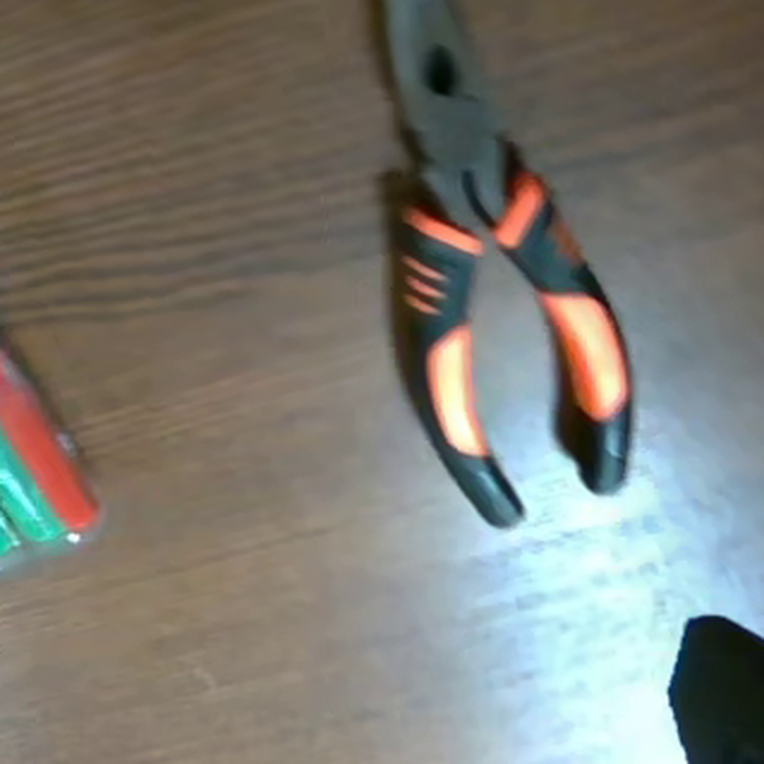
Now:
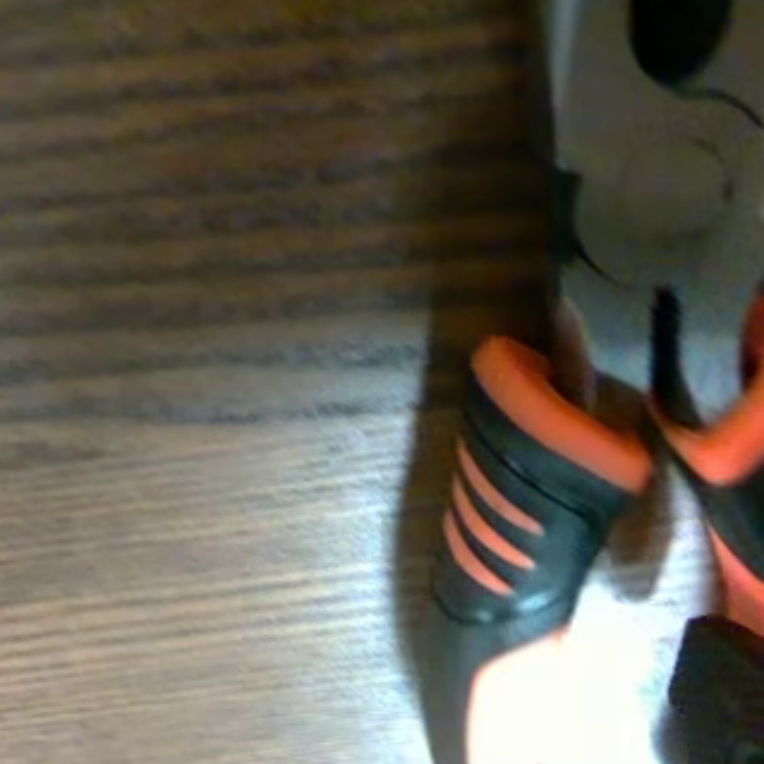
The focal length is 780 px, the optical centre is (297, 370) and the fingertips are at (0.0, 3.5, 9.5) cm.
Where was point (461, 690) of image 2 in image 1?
[428, 371]
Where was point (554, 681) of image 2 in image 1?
[471, 360]
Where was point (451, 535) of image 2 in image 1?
[411, 299]
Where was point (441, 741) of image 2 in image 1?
[427, 416]
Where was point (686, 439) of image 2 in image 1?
[492, 231]
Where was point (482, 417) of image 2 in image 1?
[409, 236]
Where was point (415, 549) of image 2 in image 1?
[402, 325]
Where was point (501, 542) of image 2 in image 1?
[428, 287]
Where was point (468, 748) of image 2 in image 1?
[438, 406]
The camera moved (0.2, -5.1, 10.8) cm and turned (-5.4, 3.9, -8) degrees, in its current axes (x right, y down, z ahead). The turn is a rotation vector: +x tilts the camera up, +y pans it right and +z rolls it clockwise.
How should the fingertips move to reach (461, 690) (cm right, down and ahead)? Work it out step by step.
Same point in image 1: (428, 371)
Lens distortion: small
Without the rotation = (428, 371) rotated by (5.4, -3.9, 8) degrees = (378, 312)
Parallax in y = 312 − 690 = -378 px
Pixels from centre = 312 − 370 = -58 px
Depth = (focal length × move down − pixels from centre × move ahead) / parallax = (780 × (-5.1) − (-58) × 10.8) / (-378) = (-3978 − (-626.4)) / (-378) = -3351.6 / (-378) = 8.9 cm
Right of the camera = (x − centre x) × depth / focal length = (461 − 297) × 8.9 / 780 = 1.9 cm
Down from the camera = (y − centre y) × depth / focal length = (690 − 370) × 8.9 / 780 = 3.7 cm
From the fingertips = (right, down, depth) − fingertips = (1.9, 3.7, 8.9) − (0.0, 3.5, 9.5) = (1.9, 0.2, -0.6) cm
Would closing now pinch that exact spot? yes
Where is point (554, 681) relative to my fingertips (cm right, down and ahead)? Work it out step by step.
Same point in image 1: (471, 360)
Lens distortion: small
Without the rotation = (471, 360) rotated by (5.4, -3.9, 8) degrees = (422, 307)
Parallax in y = 307 − 681 = -374 px
Pixels from centre = 307 − 370 = -63 px
Depth = (focal length × move down − pixels from centre × move ahead) / parallax = (780 × (-5.1) − (-63) × 10.8) / (-374) = (-3978 − (-680.4)) / (-374) = -3297.6 / (-374) = 8.8 cm
Right of the camera = (x − centre x) × depth / focal length = (554 − 297) × 8.8 / 780 = 2.9 cm
Down from the camera = (y − centre y) × depth / focal length = (681 − 370) × 8.8 / 780 = 3.5 cm
From the fingertips = (right, down, depth) − fingertips = (2.9, 3.5, 8.8) − (0.0, 3.5, 9.5) = (2.9, 0.0, -0.7) cm
Would closing now pinch that exact spot? maybe
